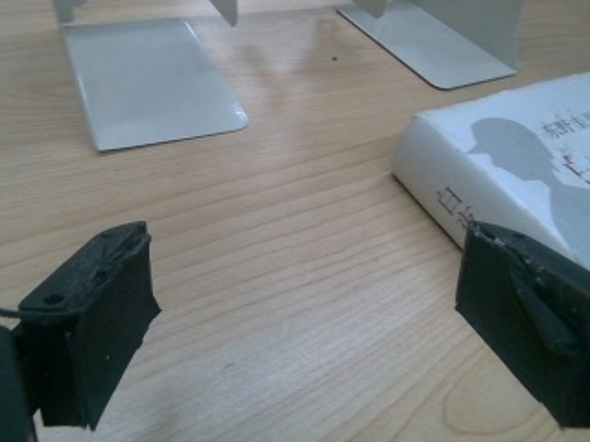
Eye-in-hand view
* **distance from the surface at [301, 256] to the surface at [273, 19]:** 226 mm
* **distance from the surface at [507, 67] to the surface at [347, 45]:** 129 mm
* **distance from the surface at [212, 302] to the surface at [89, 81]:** 160 mm
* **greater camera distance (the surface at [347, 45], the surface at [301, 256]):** The surface at [347, 45]
